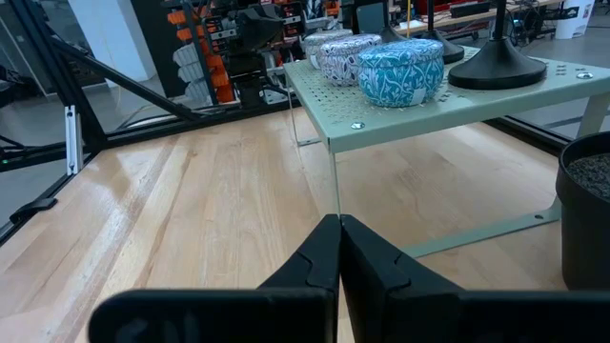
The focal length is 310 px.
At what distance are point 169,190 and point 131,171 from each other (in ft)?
0.48

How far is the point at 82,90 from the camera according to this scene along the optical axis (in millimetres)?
635

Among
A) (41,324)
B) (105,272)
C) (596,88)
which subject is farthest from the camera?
(105,272)

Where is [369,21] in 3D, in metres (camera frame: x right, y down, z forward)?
(0.431, -1.048, 2.115)

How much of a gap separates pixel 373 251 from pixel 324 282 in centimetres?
1.9

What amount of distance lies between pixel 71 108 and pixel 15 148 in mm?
221

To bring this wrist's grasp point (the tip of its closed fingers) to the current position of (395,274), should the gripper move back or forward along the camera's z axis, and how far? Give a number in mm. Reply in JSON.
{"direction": "back", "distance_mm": 46}

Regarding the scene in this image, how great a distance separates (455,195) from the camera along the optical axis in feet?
1.13

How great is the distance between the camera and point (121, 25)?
3.88m

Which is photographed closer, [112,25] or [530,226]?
[530,226]

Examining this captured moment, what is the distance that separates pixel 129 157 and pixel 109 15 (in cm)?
429.8

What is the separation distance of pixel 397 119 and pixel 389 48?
5.8 centimetres

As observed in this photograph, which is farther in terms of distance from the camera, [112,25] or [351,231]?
[112,25]

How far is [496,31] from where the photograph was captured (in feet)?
0.77

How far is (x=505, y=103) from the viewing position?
20.8 cm

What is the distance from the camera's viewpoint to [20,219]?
1.538ft

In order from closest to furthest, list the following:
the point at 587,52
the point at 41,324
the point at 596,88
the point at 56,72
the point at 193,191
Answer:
1. the point at 596,88
2. the point at 41,324
3. the point at 193,191
4. the point at 56,72
5. the point at 587,52

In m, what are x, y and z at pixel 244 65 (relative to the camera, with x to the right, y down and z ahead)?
(-0.135, -0.234, 0.665)

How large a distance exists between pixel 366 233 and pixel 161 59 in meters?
4.10

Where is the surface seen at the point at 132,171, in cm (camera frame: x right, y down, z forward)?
(-31.8, -0.2, 55.9)

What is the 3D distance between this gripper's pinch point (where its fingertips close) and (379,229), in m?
0.22

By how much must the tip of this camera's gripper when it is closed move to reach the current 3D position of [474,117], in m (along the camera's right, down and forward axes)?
(0.104, -0.056, 0.100)

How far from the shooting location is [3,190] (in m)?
0.60

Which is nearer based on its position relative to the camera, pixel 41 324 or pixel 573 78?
pixel 573 78

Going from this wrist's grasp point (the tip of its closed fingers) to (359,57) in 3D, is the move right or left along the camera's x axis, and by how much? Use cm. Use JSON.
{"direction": "right", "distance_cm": 2.9}

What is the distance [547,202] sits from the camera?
309 mm

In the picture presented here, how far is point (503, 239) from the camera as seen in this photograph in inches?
10.85
